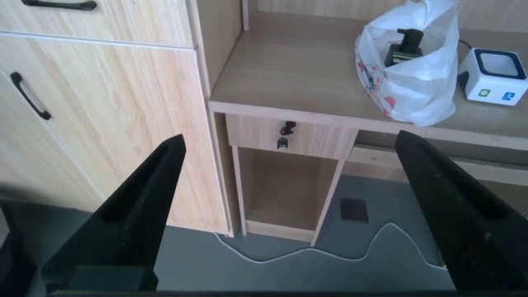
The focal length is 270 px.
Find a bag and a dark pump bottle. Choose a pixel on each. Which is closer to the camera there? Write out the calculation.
Bag: pixel (409, 87), depth ≈ 45.0 cm
Dark pump bottle: pixel (404, 52), depth ≈ 49.8 cm
Comparison: 45.0 < 49.8
Closer: bag
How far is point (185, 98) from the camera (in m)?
0.544
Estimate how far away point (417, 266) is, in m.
1.003
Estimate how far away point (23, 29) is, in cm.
47.8
